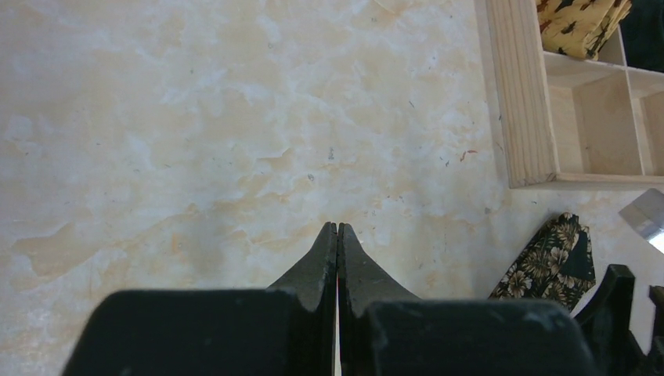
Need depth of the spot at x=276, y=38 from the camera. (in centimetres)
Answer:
About 26.9 cm.
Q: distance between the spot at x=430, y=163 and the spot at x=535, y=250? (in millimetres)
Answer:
About 127 mm.
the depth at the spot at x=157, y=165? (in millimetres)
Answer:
About 227 mm.
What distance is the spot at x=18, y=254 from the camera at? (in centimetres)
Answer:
About 19.5 cm.
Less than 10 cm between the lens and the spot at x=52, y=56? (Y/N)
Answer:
N.
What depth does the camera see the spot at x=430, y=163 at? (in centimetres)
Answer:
About 29.6 cm.
